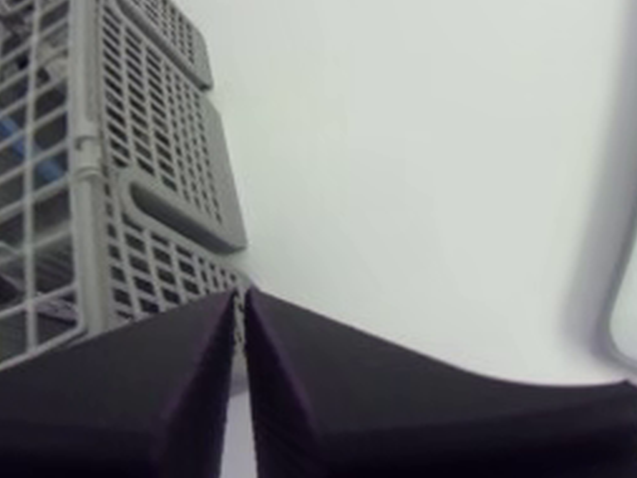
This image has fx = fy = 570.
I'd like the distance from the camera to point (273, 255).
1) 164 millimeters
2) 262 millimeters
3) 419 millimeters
2)
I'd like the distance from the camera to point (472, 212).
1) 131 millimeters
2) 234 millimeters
2)
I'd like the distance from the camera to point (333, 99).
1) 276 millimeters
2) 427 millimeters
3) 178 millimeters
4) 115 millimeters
1)
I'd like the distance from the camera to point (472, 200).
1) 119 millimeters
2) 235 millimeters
2)
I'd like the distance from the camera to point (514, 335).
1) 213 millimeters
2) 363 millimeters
1)
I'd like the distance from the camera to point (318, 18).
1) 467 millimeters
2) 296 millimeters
2)
